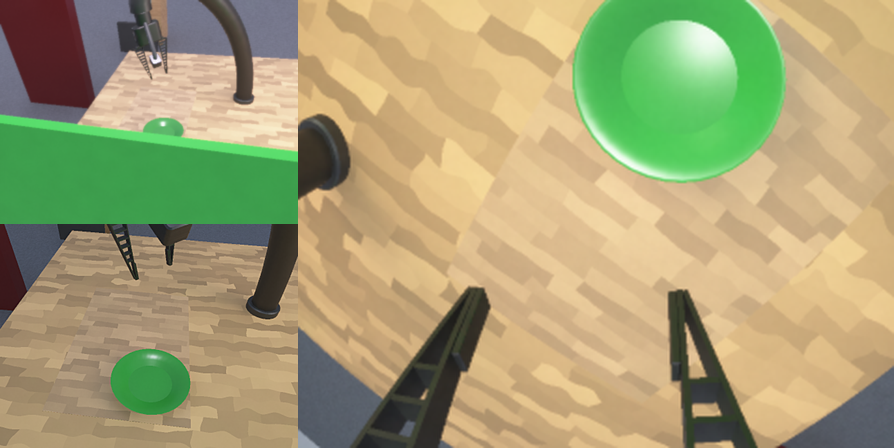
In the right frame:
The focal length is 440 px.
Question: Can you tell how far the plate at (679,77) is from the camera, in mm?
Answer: 313 millimeters from the camera.

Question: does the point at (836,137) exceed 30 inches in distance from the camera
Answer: no

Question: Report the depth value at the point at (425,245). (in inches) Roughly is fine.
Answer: 19 inches or so.

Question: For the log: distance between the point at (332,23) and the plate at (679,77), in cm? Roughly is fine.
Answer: Roughly 38 centimeters in a straight line.

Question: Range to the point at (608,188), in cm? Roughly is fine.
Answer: Close to 38 centimeters.

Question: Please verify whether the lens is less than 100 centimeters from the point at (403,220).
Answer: yes

